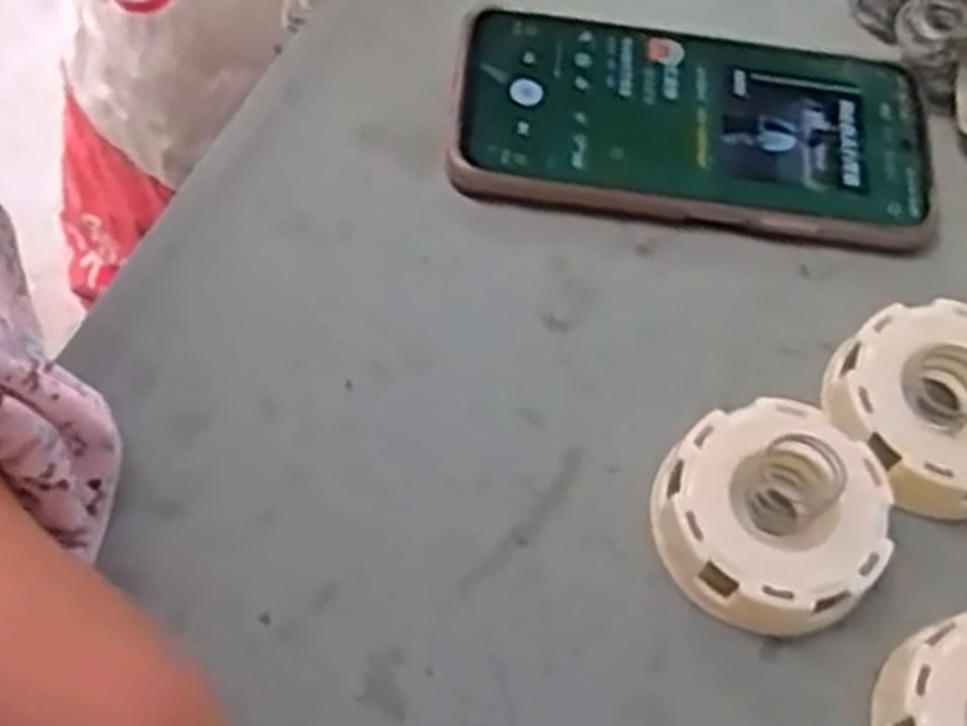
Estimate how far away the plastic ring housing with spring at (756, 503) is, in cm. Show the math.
Edge pixels: (648, 518), (892, 518)
Physical span parallel to the image plane ≈ 7.1 cm
Span in pixels = 892 − 648 = 244 px
Focal length ≈ 1210 px
Depth = focal length × physical span ÷ span in pixels = 1210 × 7.1 ÷ 244 = 35.2 cm
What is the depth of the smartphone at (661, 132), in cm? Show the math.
Edge pixels: (456, 98), (931, 162)
Physical span parallel to the image plane ≈ 16.7 cm
Span in pixels = √((931 − 456)² + (162 − 98)²) = 479 px
Depth = focal length × physical span ÷ span in pixels = 1210 × 16.7 ÷ 479 = 42.2 cm
